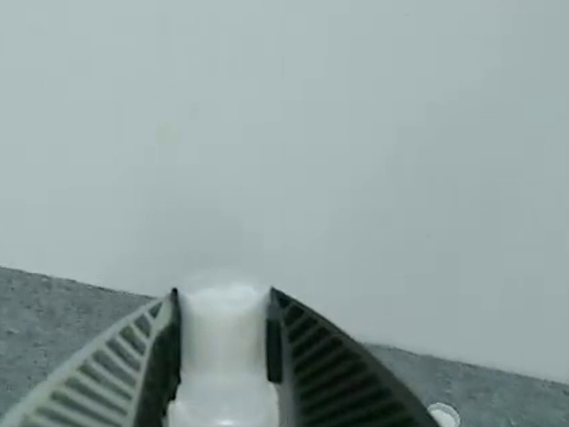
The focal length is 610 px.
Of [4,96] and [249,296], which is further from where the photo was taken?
[4,96]

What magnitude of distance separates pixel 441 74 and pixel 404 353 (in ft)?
0.853

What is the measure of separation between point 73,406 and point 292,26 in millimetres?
388

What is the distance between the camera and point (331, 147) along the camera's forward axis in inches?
19.44

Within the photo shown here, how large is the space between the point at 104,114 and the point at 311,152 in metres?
0.167

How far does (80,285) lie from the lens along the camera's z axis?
513 millimetres

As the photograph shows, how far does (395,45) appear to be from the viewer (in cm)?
44.9

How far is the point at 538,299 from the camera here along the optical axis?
1.914 ft

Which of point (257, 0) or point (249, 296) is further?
point (257, 0)

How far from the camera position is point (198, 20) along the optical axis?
43.7 cm

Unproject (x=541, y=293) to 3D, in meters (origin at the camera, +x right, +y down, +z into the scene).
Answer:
(0.240, 0.075, 0.580)

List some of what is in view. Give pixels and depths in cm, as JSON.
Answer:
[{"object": "white wall", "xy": [238, 61], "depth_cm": 45.4}]

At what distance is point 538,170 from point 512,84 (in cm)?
8.2

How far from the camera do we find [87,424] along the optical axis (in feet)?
0.287

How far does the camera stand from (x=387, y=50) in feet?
1.478

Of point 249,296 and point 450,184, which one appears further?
point 450,184

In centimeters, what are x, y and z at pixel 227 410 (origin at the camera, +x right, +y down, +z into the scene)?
(-1.3, 4.4, 13.5)

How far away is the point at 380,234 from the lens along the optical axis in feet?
1.774
